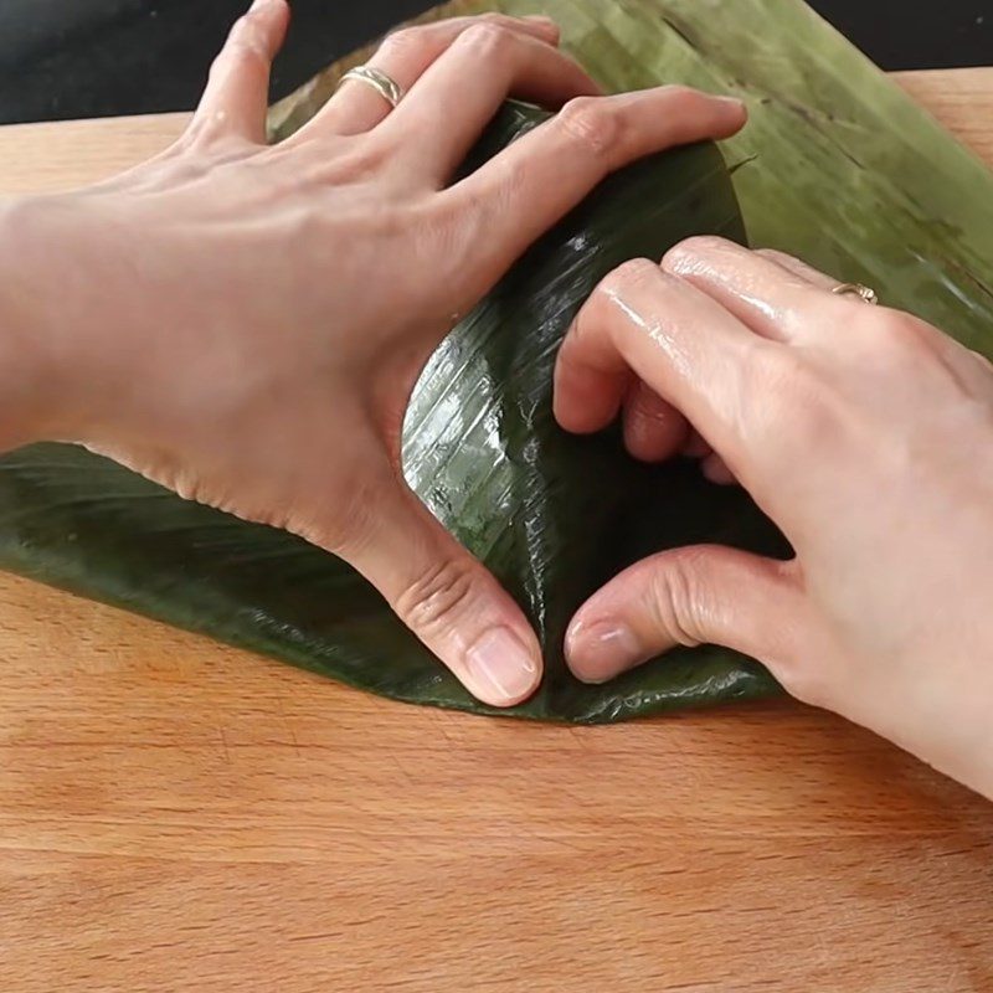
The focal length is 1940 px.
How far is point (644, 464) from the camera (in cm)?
58.4
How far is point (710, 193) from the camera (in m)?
0.592
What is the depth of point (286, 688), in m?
0.569
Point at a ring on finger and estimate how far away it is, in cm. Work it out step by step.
Position in the image: (376, 83)
Opposite edges: (349, 70), (402, 96)
Span in pixels = √((402 − 349)² + (96 − 70)²) = 59 px
Physical span ≈ 1.9 cm
Depth = focal length × physical span ÷ span in pixels = 1940 × 1.9 ÷ 59 = 62.5 cm
